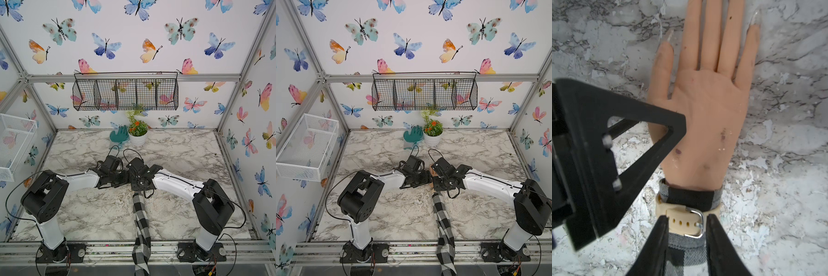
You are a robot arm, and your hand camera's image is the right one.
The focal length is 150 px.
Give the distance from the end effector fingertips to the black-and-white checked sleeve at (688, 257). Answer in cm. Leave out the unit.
4.2
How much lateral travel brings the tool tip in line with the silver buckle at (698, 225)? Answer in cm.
right 1.1
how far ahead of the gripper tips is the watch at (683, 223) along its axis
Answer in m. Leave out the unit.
0.014
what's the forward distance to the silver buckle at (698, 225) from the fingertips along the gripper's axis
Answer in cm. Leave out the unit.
1.3
